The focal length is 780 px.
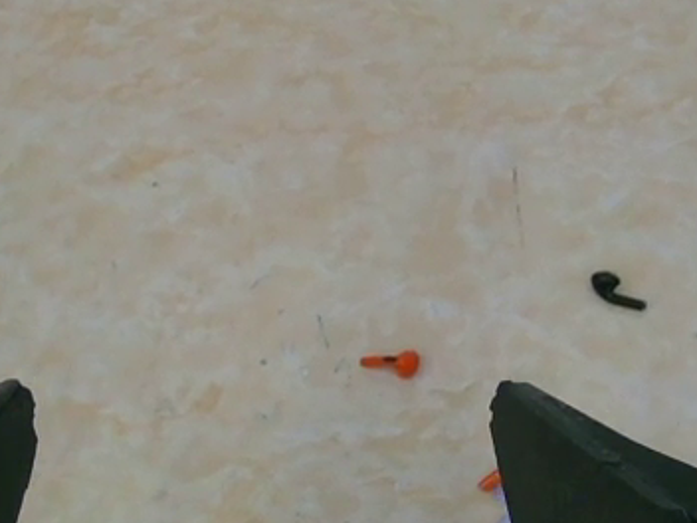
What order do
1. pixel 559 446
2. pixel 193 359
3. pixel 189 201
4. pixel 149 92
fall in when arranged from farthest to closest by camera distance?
pixel 149 92 → pixel 189 201 → pixel 193 359 → pixel 559 446

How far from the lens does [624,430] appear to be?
0.40 metres

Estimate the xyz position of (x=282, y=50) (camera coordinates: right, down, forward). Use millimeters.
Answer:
(-53, -166, 615)

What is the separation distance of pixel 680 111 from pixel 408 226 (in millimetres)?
195

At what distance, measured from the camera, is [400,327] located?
45.0 cm

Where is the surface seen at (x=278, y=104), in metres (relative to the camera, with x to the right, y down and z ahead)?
(-0.053, -0.116, 0.577)

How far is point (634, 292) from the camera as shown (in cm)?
44.6

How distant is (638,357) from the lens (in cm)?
42.2

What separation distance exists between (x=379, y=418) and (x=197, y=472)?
4.03 inches

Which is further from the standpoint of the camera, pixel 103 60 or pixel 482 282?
pixel 103 60

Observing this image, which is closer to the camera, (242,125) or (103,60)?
(242,125)

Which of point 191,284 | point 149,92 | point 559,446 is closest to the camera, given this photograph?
point 559,446

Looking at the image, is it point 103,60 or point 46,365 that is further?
point 103,60

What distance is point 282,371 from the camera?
0.44 metres

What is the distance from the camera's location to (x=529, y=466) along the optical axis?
130 millimetres

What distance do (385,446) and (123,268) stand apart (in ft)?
0.70

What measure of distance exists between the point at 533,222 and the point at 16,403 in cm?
39.0

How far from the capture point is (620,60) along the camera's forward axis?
1.836 feet

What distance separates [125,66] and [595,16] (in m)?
0.37

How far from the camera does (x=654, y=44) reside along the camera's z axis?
1.853 feet

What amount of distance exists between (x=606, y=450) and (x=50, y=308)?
17.48 inches

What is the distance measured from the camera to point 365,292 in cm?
46.7

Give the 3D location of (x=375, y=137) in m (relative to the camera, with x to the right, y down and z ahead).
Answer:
(0.017, -0.085, 0.545)
